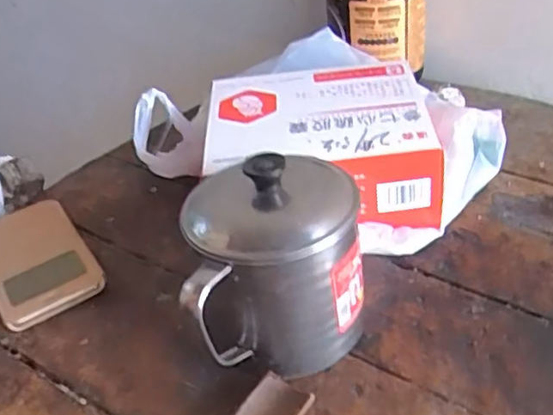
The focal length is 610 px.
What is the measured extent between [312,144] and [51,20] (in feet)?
2.72

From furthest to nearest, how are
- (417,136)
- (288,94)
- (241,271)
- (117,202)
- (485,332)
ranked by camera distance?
1. (117,202)
2. (288,94)
3. (417,136)
4. (485,332)
5. (241,271)

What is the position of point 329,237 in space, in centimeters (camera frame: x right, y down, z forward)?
(3.0, 1.7, 34.4)

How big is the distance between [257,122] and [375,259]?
0.485 feet

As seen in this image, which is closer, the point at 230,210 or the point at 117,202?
the point at 230,210

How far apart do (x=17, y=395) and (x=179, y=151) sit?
24.3 centimetres

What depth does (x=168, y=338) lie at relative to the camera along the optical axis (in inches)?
17.48

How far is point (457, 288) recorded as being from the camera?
438mm

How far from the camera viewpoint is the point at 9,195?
61.3cm

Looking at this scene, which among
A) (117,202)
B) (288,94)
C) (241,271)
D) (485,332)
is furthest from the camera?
(117,202)

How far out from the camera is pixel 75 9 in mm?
1084

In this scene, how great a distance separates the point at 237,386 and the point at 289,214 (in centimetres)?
12.3

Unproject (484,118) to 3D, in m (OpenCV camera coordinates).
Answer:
(0.184, -0.079, 0.516)

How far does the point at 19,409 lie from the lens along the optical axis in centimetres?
41.6

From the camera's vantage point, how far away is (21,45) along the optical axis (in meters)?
1.22

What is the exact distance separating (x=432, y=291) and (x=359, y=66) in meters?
0.22

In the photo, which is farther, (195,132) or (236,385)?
(195,132)

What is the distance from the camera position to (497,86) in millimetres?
672

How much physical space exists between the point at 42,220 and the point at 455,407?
0.39m

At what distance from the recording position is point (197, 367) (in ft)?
1.38

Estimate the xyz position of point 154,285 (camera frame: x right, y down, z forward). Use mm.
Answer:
(-94, 61, 493)

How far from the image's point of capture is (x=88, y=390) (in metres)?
0.42

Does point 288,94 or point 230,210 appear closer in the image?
point 230,210
